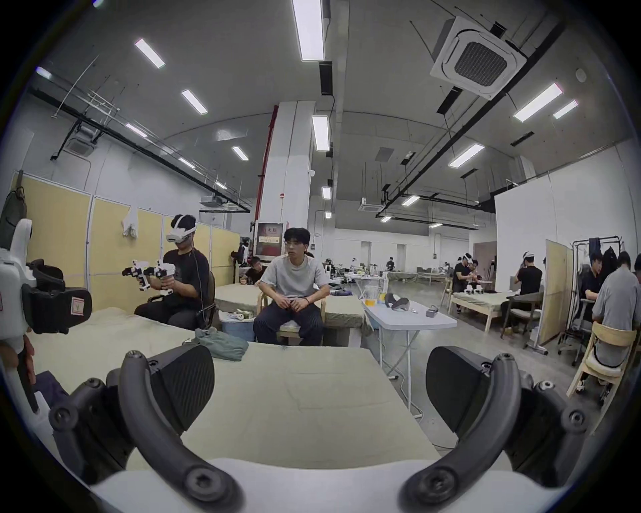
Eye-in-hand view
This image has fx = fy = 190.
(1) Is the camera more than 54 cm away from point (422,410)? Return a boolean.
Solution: true
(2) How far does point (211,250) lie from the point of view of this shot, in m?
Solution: 2.745
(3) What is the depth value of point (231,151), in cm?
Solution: 669.2
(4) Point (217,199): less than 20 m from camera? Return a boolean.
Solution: true
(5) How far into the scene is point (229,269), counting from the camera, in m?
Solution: 3.276
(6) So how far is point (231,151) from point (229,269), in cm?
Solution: 616.6
